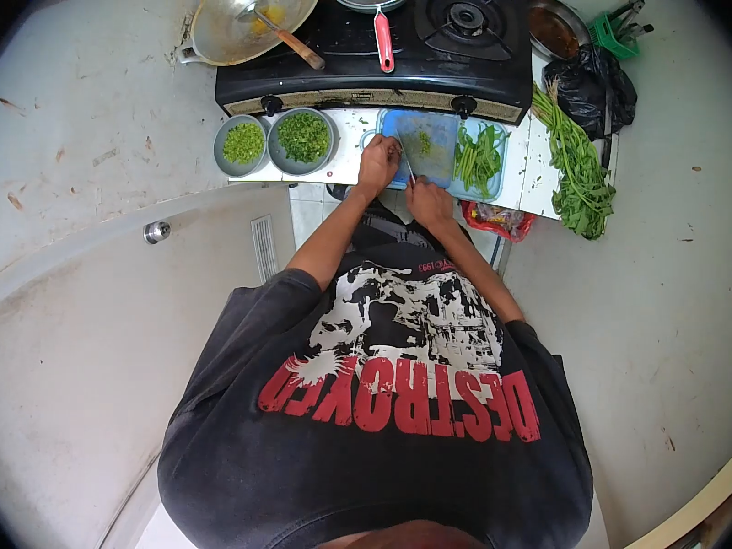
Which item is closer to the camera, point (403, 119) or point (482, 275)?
point (482, 275)

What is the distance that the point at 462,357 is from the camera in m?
0.292

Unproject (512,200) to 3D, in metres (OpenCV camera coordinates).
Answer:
(0.360, -0.186, 0.612)

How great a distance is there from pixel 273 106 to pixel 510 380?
26.38 inches

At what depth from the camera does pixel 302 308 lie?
346 millimetres

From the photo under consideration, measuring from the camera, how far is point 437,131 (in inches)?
21.95

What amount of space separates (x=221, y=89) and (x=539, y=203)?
821mm

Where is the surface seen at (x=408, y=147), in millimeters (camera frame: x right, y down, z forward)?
(95, -289, 589)

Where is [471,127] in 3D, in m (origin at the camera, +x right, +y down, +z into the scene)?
(0.244, -0.347, 0.563)

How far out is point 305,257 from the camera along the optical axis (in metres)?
0.414

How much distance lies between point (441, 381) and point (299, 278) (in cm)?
23.3

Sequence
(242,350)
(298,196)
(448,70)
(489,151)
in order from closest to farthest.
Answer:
1. (242,350)
2. (448,70)
3. (489,151)
4. (298,196)

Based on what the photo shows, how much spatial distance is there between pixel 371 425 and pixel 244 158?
2.291ft

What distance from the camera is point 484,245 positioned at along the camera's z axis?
155.0 centimetres

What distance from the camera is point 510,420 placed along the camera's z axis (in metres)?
0.217

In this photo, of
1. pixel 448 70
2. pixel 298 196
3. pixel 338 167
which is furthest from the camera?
pixel 298 196

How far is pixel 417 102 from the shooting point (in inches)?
19.97

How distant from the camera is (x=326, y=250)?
0.436 m

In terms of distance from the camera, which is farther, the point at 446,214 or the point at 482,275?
the point at 446,214

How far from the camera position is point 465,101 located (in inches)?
18.52

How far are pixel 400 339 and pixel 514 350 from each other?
14.4 cm

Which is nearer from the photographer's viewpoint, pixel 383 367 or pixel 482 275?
pixel 383 367

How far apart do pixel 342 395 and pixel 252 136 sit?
2.147 feet
